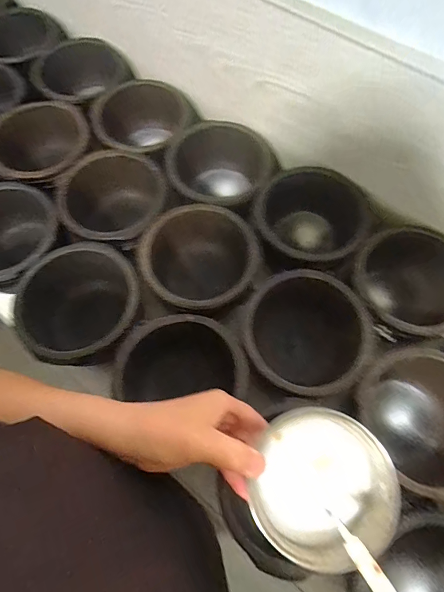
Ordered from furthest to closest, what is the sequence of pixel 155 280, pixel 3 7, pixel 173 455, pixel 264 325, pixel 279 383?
pixel 3 7
pixel 264 325
pixel 155 280
pixel 279 383
pixel 173 455

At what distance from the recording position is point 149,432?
270 mm

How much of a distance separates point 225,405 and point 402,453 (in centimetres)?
25.8

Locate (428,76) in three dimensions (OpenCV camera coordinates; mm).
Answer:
(191, -204, 329)

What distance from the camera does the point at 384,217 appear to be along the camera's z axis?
1.448 ft

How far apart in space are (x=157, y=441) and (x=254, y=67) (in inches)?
17.23

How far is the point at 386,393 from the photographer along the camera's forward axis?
1.448 feet

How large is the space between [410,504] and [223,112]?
0.54 m

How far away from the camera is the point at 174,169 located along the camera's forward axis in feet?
1.73

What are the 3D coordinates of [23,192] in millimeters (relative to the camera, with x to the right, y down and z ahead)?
(-271, -141, 485)

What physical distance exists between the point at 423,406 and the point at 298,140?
1.264ft

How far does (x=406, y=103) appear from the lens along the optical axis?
362 mm

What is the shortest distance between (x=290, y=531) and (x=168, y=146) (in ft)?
1.56

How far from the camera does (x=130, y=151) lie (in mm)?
506

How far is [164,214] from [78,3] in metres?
0.43

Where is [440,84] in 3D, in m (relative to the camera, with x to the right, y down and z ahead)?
(0.204, -0.197, 0.332)

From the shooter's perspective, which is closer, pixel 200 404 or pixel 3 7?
pixel 200 404

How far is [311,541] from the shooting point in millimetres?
272

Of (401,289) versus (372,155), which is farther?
(401,289)

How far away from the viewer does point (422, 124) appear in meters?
0.37

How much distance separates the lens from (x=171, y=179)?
531 millimetres

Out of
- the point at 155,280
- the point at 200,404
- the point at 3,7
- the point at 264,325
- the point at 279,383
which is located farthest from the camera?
the point at 3,7

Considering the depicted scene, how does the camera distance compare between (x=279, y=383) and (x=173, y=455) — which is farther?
(x=279, y=383)
